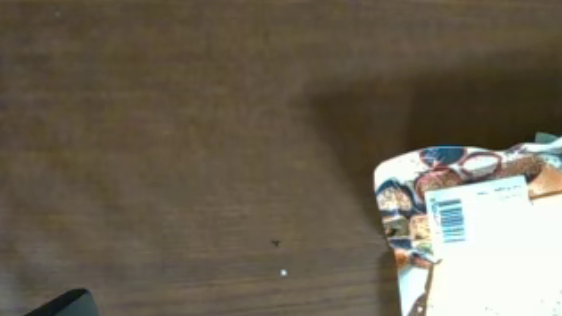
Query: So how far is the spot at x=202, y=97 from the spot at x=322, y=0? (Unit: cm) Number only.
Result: 7.7
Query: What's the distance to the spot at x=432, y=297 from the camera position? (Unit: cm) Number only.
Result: 29.8
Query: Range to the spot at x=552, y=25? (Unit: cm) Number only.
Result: 29.3
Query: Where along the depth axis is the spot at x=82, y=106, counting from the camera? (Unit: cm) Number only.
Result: 30.2
